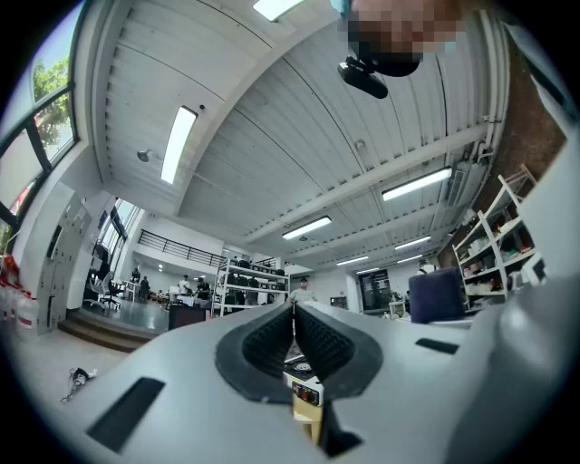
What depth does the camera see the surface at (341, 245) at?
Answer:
The depth is 410 centimetres.
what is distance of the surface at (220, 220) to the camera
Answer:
It's about 316 centimetres away.
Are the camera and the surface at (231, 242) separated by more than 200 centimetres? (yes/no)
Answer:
yes
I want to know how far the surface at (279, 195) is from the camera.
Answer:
The camera is 245 centimetres from the surface at (279, 195).
